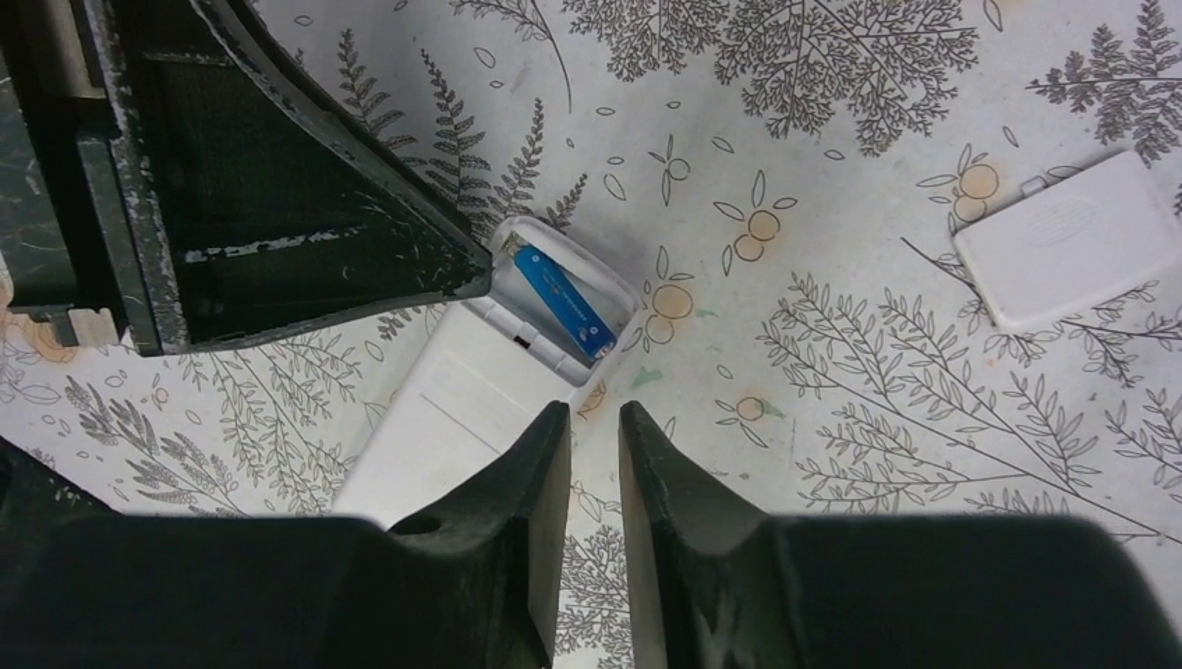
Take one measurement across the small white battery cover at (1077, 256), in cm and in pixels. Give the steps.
Physical size: about 3.5 cm
Edges: (1045, 189), (1100, 302)
Size in the image = sqrt((1100 - 1045)^2 + (302 - 189)^2) = 126 px
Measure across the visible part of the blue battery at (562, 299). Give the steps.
Physical size: about 4.2 cm
Edges: (521, 248), (606, 353)
Size in the image = sqrt((606 - 521)^2 + (353 - 248)^2) = 135 px
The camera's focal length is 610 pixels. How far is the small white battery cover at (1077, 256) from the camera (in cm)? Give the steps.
Distance from the camera = focal length * physical size / size in the image = 610 * 3.5 / 126 = 16.9 cm
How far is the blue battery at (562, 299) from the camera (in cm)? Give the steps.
Distance from the camera = focal length * physical size / size in the image = 610 * 4.2 / 135 = 19.0 cm
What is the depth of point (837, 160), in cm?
17.8
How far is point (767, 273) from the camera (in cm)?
18.8
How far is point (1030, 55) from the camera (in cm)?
16.4
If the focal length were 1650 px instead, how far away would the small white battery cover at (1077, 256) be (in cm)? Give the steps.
Distance from the camera = focal length * physical size / size in the image = 1650 * 3.5 / 126 = 45.8 cm
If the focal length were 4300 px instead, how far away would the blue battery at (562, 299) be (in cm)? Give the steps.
Distance from the camera = focal length * physical size / size in the image = 4300 * 4.2 / 135 = 133.8 cm
